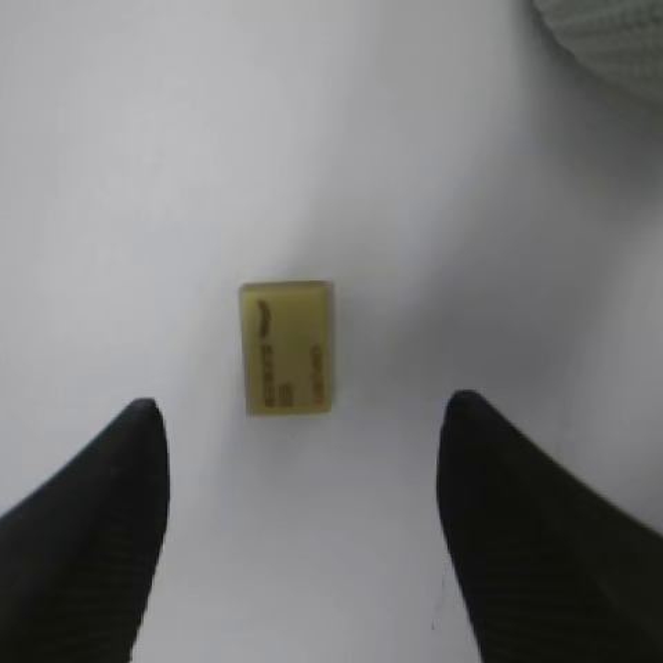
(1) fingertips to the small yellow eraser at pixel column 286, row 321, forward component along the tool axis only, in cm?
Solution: 4.2
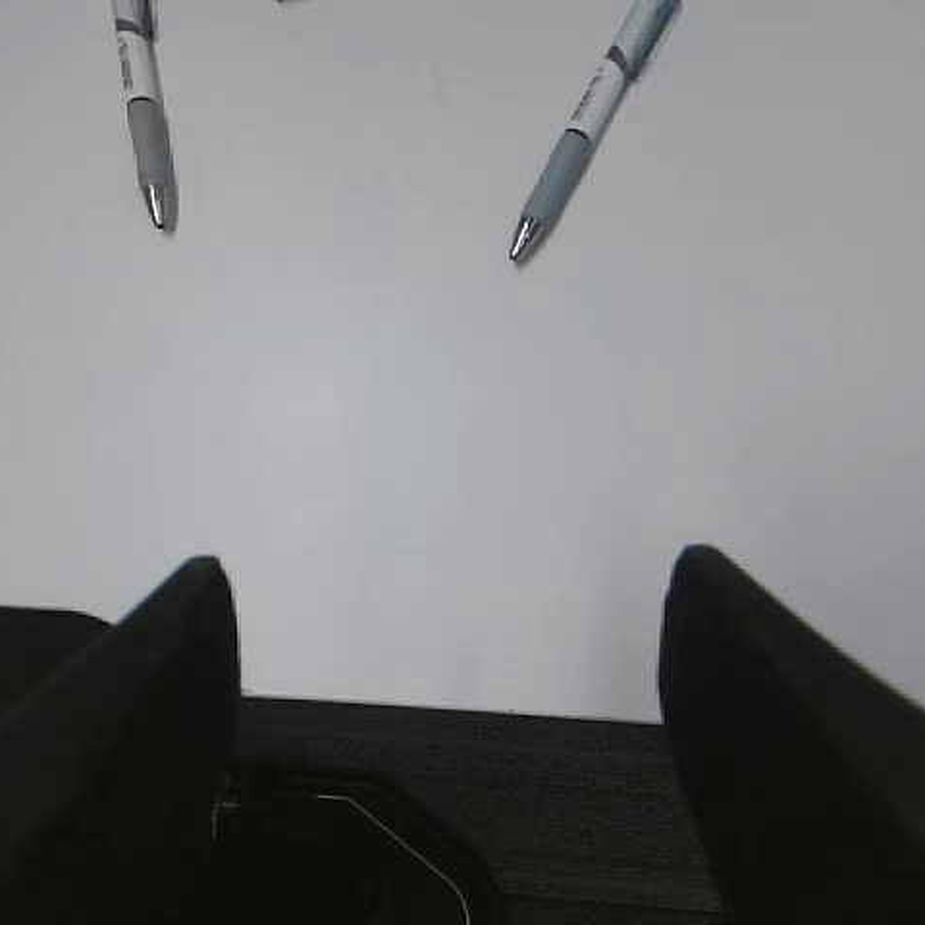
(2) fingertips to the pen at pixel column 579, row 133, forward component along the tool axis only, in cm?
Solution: 26.2
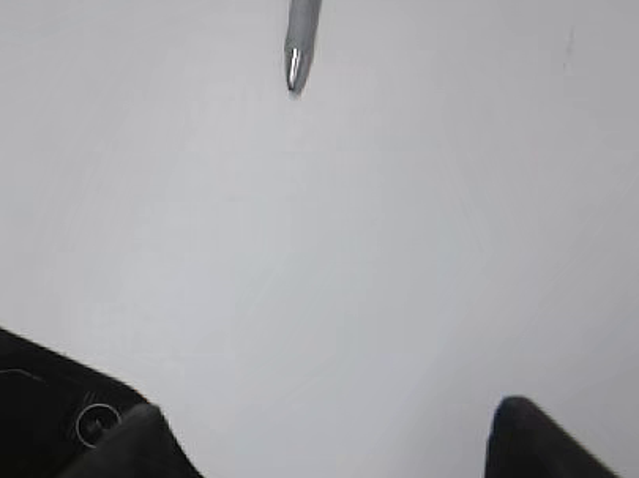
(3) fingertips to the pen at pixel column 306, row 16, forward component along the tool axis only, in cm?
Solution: 24.3
